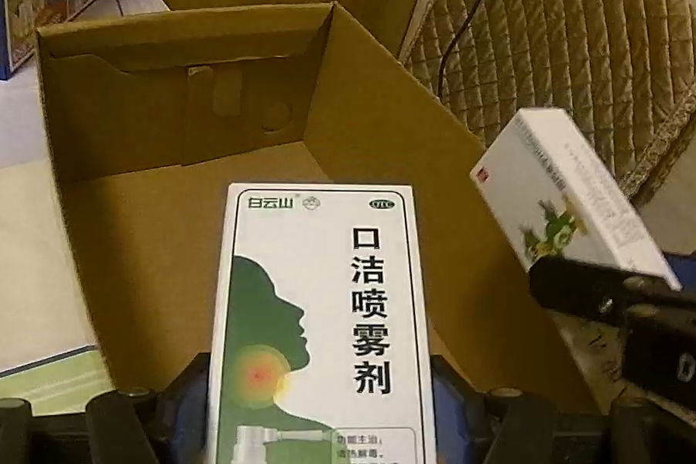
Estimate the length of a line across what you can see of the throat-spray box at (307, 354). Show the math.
Actual span: about 4.4 cm
Endpoints: (212, 356), (428, 353)
Span in pixels = sqrt((428 - 212)^2 + (356 - 353)^2) = 216 px
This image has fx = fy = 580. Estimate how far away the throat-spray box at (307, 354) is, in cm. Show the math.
Depth = focal length * actual span / span in pixels = 580 * 4.4 / 216 = 11.8 cm
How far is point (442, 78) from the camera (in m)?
0.823
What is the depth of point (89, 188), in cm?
39.2
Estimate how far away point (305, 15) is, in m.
0.382
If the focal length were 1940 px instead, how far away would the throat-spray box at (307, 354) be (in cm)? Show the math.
Depth = focal length * actual span / span in pixels = 1940 * 4.4 / 216 = 39.5 cm
